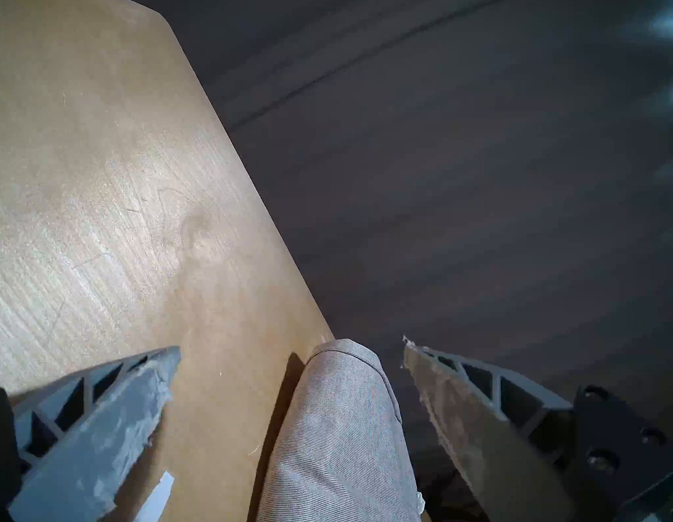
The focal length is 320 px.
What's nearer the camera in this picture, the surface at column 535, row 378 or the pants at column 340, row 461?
The pants at column 340, row 461
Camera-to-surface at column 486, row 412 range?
71 mm
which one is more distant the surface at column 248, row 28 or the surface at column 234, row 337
The surface at column 248, row 28
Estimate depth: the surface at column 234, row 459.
208 mm
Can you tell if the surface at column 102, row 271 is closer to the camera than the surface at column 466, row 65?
Yes
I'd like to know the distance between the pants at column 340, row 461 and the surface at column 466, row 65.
943 mm
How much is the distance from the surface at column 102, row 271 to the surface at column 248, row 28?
904 mm
